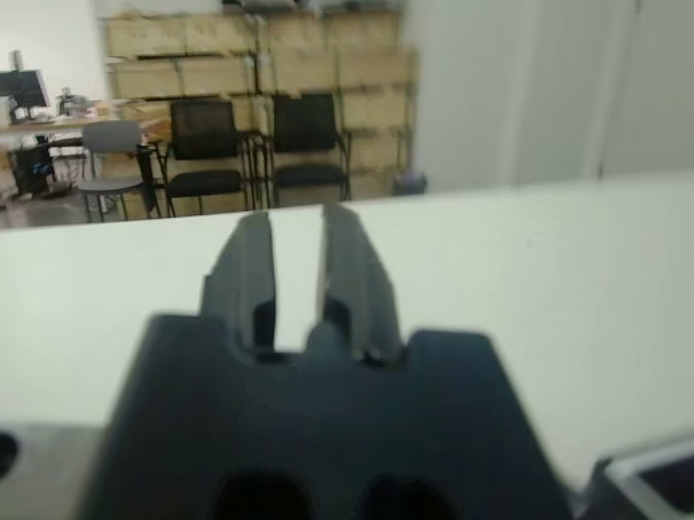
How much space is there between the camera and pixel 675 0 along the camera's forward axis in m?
1.78

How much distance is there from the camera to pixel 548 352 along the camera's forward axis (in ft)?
1.10

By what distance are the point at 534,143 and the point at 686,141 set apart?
666 millimetres

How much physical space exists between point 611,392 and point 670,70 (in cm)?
218.0

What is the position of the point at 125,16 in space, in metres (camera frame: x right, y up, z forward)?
(-1.530, 1.692, 2.514)

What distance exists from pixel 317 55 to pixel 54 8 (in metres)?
2.84

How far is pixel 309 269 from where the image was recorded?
18.26 inches

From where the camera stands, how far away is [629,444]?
25.3 cm

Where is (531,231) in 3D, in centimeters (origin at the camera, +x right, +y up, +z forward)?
(25.0, 3.9, 58.0)

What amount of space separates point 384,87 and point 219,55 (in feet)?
3.86

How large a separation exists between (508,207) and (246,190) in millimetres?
2113

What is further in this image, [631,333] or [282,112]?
[282,112]

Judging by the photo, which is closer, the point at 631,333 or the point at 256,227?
the point at 256,227

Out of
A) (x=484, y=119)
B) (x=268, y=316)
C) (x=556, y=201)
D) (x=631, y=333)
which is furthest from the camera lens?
(x=484, y=119)

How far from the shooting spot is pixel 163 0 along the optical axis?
257.1 cm

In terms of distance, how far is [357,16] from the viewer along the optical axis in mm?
2684

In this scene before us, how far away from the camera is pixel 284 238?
0.55 m

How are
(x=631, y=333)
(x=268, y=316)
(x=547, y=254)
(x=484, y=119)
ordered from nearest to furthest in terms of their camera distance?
(x=268, y=316) < (x=631, y=333) < (x=547, y=254) < (x=484, y=119)

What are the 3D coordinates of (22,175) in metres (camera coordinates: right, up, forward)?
(-3.079, 0.801, 3.358)

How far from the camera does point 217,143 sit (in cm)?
238.4

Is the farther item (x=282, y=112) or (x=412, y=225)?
(x=282, y=112)

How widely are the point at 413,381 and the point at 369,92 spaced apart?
293.5 cm

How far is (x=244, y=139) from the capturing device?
248.4 cm
